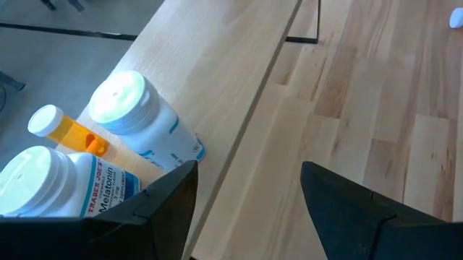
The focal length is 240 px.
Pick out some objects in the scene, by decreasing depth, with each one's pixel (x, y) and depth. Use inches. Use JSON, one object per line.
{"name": "white plastic object", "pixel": [47, 118], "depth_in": 7.3}
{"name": "orange pill bottle", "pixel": [50, 121], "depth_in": 7.2}
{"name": "white pill bottle", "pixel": [126, 105], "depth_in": 5.2}
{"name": "white plastic object", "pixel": [40, 180], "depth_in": 4.8}

